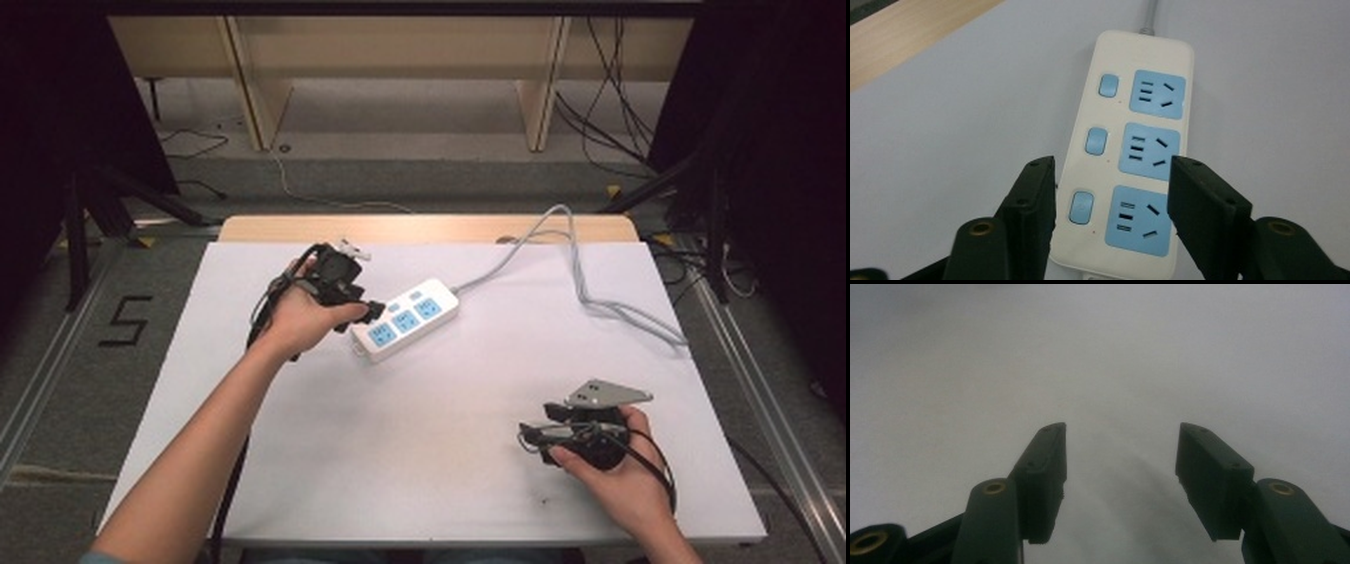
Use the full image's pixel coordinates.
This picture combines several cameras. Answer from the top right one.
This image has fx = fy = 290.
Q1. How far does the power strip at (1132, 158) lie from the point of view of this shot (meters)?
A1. 0.172

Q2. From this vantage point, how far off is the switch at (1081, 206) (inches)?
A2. 6.4

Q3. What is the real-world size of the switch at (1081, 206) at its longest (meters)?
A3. 0.018

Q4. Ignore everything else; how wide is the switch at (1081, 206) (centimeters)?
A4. 1.2

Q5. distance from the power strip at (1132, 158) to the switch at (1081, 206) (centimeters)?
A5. 4.2

